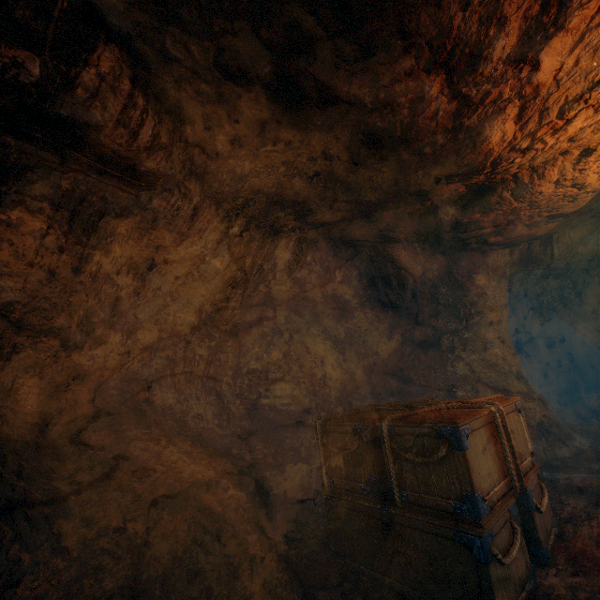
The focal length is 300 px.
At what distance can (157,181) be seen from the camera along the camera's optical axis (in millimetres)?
3379

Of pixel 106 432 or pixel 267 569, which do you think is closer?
pixel 267 569

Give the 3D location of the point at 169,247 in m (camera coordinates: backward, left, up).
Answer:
(-4.34, 1.89, 0.75)

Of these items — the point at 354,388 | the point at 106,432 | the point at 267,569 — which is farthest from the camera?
the point at 354,388

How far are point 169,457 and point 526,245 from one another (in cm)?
888

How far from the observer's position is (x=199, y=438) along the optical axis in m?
5.03

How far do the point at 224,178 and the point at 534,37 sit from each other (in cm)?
347

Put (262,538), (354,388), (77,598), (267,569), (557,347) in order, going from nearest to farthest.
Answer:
(77,598)
(267,569)
(262,538)
(354,388)
(557,347)

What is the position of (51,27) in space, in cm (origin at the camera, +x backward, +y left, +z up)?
(-215, 178, 195)

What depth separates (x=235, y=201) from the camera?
4.69 m

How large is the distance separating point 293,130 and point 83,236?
2.64m

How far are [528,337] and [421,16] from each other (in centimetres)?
1842

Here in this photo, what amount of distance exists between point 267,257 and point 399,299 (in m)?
3.86

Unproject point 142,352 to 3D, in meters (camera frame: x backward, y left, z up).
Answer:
(-4.70, 2.46, -0.81)

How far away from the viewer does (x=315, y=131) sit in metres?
3.45

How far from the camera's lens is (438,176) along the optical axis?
3.88m

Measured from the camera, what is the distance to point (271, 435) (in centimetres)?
618

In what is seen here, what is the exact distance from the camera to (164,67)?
8.98 feet

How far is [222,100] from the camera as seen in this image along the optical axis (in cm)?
310

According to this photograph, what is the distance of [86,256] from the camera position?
11.0 ft

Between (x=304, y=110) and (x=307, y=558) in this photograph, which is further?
(x=307, y=558)

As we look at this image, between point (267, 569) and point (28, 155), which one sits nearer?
point (28, 155)

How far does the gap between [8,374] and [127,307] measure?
1.47m
